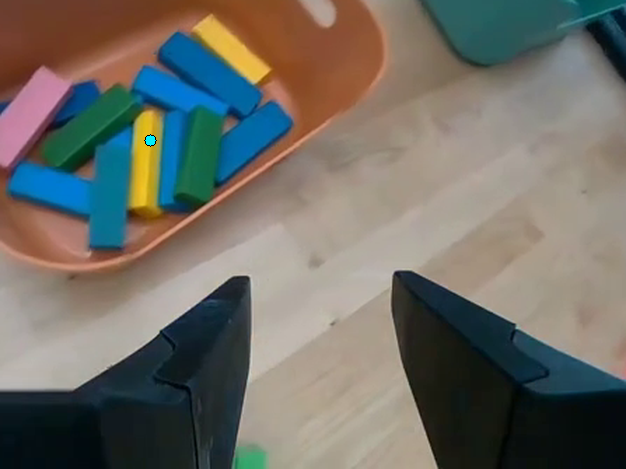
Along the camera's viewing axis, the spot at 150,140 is 327 millimetres out.
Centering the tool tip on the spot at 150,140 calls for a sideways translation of 99 millimetres left.
